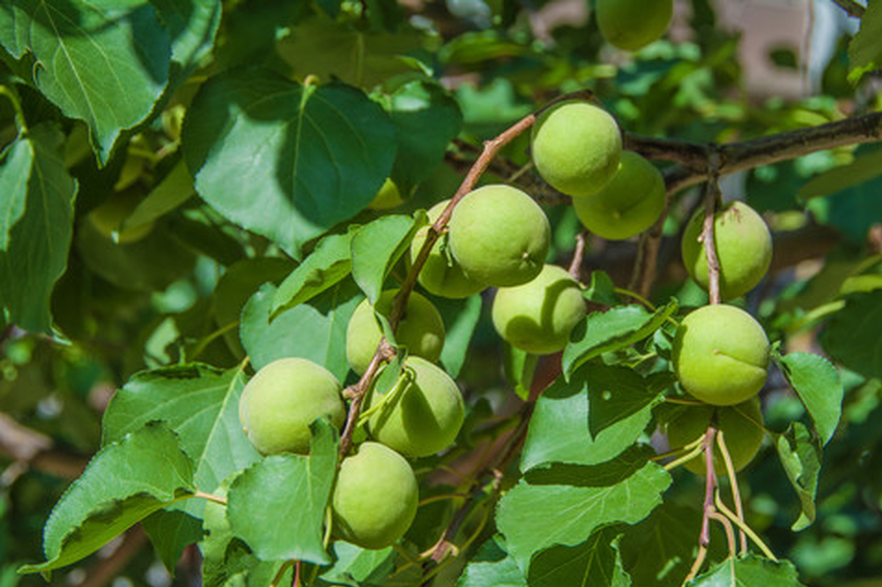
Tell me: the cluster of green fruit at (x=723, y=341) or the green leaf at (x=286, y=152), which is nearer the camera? Going with the cluster of green fruit.
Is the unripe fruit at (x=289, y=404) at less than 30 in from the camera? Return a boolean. true
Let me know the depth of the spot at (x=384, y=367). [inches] That's 20.3 in.
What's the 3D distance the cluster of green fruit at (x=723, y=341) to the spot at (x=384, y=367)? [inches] About 4.4 in.
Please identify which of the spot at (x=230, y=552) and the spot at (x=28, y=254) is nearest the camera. Closer: the spot at (x=230, y=552)
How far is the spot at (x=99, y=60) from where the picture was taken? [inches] The camera is 22.7 in from the spot at (x=99, y=60).
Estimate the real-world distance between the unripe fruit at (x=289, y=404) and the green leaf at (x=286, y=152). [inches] Just about 6.1 in.
